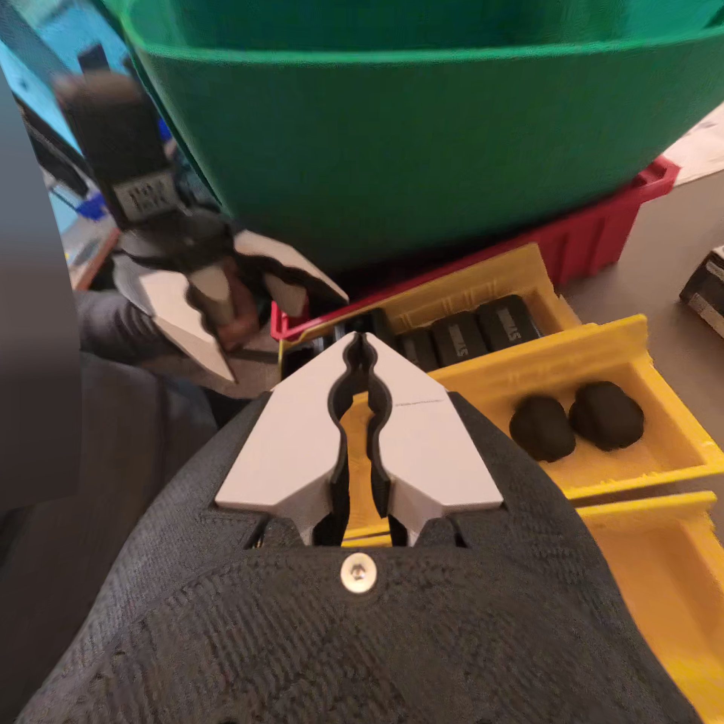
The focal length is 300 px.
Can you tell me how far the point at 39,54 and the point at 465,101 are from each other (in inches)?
268.48

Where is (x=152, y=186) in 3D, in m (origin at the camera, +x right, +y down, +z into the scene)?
(-0.146, -0.122, 0.212)

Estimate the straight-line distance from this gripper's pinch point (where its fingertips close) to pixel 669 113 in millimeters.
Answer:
241

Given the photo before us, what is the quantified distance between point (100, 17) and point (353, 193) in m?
6.550

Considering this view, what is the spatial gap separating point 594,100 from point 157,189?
28.1 cm

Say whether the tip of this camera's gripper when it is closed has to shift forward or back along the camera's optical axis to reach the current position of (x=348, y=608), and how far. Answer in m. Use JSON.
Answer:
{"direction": "back", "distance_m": 0.107}

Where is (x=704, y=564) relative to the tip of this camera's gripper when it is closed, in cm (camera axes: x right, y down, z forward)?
(20.4, 13.4, 2.7)

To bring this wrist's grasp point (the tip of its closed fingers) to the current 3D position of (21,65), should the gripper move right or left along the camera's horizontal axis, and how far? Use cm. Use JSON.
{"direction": "left", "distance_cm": 439.5}

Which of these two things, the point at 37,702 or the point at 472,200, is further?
the point at 472,200

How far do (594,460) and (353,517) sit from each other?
22.2 cm

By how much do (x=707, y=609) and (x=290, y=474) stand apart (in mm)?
286

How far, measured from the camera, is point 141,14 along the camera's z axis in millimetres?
196

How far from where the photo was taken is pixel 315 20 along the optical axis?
33.4 centimetres

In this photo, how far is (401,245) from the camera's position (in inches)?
12.81

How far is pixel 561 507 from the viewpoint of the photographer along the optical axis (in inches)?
2.50

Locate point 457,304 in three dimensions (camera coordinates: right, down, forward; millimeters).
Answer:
(103, -61, 326)

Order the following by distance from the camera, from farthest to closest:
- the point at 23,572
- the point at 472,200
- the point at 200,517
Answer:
the point at 472,200 > the point at 23,572 > the point at 200,517

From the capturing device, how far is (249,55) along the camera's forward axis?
161 millimetres

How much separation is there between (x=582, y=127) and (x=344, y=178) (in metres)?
0.158

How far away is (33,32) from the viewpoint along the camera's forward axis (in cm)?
382.5

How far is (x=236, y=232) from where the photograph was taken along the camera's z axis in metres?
0.236

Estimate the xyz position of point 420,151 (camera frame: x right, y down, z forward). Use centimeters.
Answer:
(4.0, -14.2, 20.6)

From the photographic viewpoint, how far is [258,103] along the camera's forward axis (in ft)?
0.598

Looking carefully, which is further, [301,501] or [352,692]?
[301,501]

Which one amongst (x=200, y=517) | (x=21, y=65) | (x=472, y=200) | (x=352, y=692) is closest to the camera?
(x=352, y=692)

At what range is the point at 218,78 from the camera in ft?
0.563

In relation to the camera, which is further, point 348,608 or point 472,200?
point 472,200
